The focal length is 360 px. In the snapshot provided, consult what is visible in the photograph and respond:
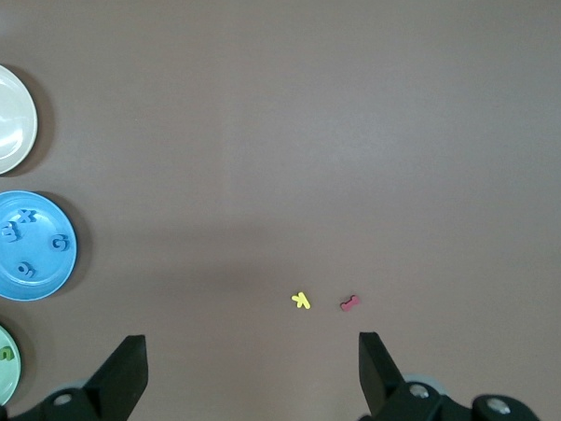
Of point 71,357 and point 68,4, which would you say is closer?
point 68,4

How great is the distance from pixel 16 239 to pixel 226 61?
1.641ft

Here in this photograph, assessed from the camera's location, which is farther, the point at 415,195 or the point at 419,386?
the point at 415,195

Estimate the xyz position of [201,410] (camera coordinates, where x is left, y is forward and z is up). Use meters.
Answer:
(0.149, 0.679, -0.378)

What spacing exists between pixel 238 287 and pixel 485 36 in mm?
604

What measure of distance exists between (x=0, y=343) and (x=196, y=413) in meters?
0.386

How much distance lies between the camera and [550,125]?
61.0 cm

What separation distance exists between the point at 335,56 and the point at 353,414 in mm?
646

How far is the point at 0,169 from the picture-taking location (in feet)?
2.039

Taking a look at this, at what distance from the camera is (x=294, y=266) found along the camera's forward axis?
2.120 ft

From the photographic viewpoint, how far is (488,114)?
0.611m

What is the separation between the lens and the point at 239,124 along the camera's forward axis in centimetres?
62.5

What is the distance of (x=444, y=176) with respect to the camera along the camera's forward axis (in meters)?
0.624

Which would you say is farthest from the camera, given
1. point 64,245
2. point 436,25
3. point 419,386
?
point 64,245

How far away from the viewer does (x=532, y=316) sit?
64.3cm

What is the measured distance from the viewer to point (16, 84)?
619 millimetres

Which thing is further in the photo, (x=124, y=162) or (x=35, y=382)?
(x=35, y=382)

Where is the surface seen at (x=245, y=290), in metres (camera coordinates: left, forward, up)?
(0.063, 0.653, -0.145)

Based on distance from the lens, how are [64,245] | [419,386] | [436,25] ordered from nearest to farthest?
[419,386]
[436,25]
[64,245]

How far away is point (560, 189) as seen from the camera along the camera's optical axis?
620 mm

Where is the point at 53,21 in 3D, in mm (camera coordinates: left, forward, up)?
(396, 617, 330)

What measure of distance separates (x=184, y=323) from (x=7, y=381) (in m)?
0.352

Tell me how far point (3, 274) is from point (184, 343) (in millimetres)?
357
